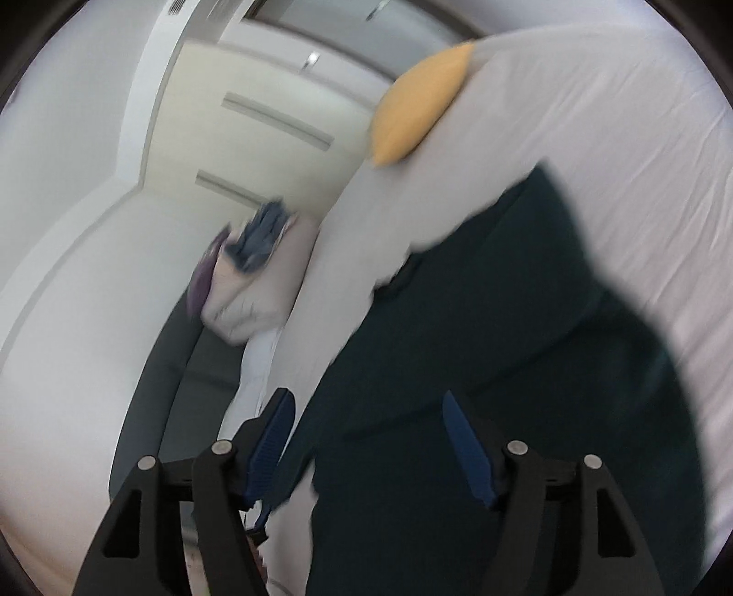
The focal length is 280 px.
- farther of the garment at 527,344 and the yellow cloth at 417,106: the yellow cloth
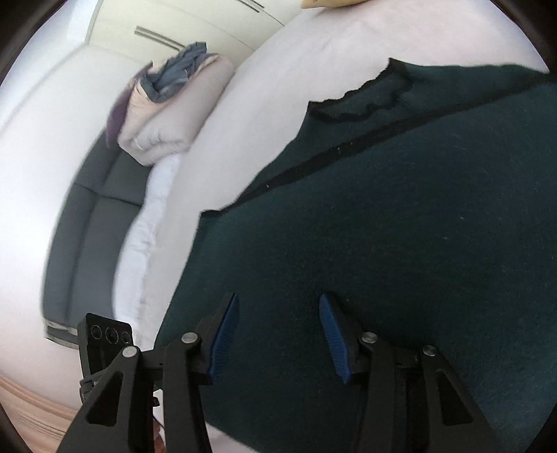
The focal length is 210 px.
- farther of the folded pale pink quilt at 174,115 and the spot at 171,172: the spot at 171,172
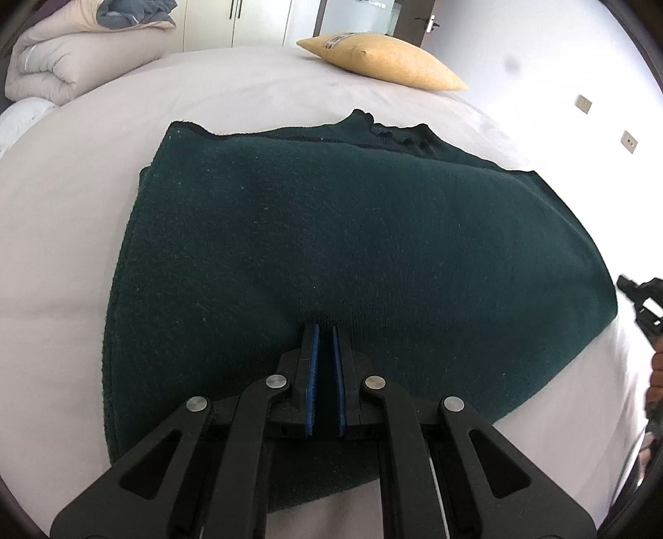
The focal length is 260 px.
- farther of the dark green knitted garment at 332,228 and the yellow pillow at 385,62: the yellow pillow
